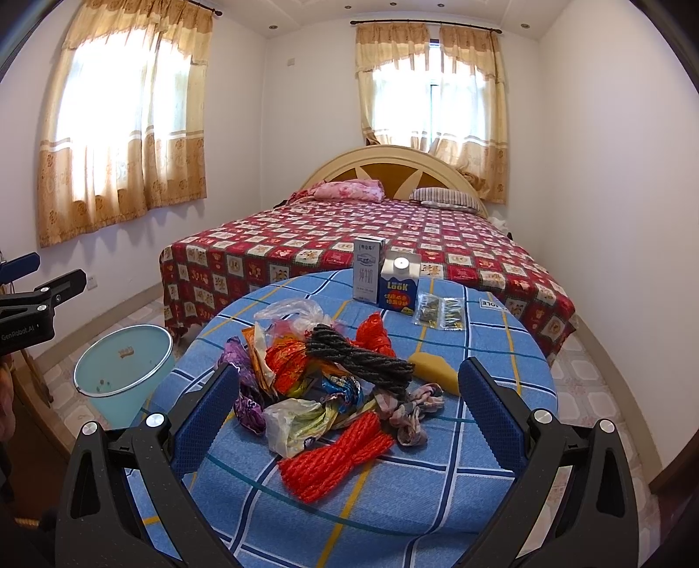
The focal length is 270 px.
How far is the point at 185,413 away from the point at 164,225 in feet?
7.529

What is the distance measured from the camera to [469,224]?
1.530 meters

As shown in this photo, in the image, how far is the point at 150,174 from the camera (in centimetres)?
142.5

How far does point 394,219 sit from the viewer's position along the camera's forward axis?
1.526 meters

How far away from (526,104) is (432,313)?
2.786 metres

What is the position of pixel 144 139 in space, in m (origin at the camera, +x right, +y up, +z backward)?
(-1.419, 1.039, -1.282)

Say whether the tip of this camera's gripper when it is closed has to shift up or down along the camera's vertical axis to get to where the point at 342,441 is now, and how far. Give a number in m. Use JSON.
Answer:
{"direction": "down", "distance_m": 0.104}

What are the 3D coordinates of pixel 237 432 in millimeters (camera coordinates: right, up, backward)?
(-114, -154, -238)

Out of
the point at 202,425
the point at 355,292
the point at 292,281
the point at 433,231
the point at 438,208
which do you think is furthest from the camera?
the point at 438,208

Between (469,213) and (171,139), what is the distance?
8.378 ft

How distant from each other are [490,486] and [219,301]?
3.664ft

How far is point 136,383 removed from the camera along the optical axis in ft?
0.936

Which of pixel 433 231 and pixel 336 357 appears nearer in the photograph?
pixel 336 357

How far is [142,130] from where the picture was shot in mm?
1238

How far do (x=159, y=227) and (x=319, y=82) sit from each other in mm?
2230

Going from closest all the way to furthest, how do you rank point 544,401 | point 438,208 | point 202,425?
point 202,425 < point 544,401 < point 438,208

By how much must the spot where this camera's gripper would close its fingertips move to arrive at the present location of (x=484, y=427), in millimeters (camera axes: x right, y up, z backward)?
(49, -14, 51)

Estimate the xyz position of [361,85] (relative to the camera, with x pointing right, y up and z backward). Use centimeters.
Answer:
(15.7, 206.8, -221.3)

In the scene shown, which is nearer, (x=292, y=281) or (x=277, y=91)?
(x=292, y=281)

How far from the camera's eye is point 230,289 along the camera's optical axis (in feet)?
3.305

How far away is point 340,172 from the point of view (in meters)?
2.643

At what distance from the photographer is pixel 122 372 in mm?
410

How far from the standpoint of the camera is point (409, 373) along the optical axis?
0.849 feet

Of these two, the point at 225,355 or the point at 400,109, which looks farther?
the point at 400,109

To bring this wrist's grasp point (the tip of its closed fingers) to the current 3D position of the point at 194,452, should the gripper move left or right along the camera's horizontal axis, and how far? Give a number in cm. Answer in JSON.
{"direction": "left", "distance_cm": 4.8}

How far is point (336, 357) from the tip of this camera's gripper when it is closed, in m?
0.157

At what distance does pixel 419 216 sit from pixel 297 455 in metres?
1.707
